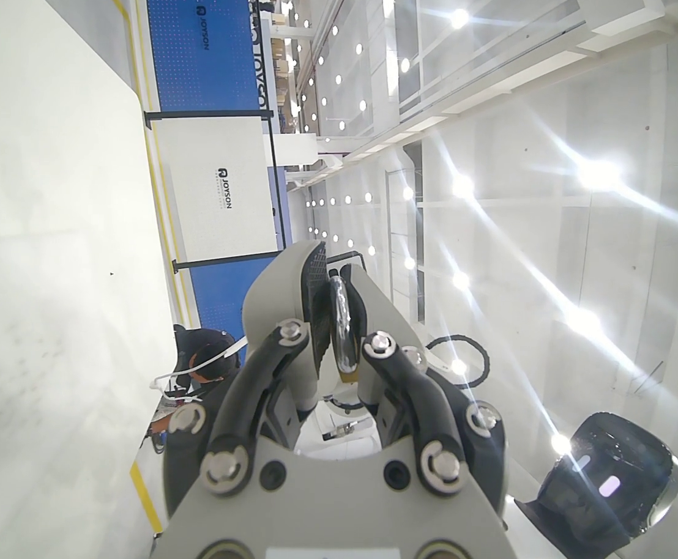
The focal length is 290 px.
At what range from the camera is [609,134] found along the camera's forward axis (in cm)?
342.2

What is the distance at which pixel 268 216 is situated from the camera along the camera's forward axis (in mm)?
3102

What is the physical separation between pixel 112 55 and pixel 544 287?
532.0cm

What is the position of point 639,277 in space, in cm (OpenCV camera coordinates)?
(381.8, -2.0, 344.7)

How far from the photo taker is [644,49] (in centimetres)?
301.3

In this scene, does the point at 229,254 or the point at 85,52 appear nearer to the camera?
the point at 85,52

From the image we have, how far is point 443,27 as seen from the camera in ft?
13.330

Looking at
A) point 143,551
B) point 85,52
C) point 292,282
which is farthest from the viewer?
point 143,551

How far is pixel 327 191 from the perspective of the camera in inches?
281.64

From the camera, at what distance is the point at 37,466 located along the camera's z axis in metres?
0.228

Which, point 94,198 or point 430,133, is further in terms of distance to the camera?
point 430,133

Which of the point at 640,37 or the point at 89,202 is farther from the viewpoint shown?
the point at 640,37

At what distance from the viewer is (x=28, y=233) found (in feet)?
0.828

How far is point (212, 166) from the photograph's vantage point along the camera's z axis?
9.299ft

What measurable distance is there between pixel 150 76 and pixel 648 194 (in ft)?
18.434

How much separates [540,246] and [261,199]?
381.1 centimetres

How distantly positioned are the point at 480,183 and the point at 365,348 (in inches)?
200.91

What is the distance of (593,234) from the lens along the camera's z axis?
3.689 metres

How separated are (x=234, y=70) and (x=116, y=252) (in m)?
2.977

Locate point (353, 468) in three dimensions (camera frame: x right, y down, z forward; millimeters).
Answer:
(3, 40, 62)

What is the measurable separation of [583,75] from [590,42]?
442 millimetres

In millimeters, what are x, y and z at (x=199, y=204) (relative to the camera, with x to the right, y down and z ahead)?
(-1399, -753, 2911)

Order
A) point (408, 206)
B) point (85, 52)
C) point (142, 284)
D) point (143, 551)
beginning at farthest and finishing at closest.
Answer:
point (408, 206) > point (143, 551) > point (142, 284) > point (85, 52)
